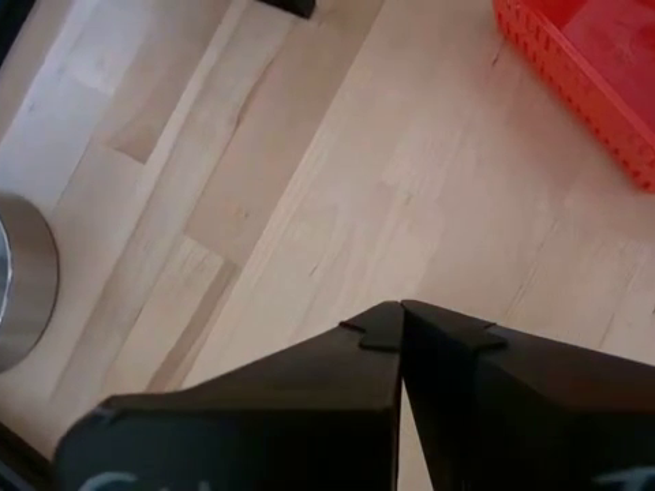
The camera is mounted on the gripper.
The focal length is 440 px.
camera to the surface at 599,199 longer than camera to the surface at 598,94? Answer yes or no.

yes

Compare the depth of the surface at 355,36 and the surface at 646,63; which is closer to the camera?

the surface at 646,63

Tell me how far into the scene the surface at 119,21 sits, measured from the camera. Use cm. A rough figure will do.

30 centimetres

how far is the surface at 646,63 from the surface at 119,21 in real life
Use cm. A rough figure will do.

32 centimetres

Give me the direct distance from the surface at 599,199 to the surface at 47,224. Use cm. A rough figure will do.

33 centimetres

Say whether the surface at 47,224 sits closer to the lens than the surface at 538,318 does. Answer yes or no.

no

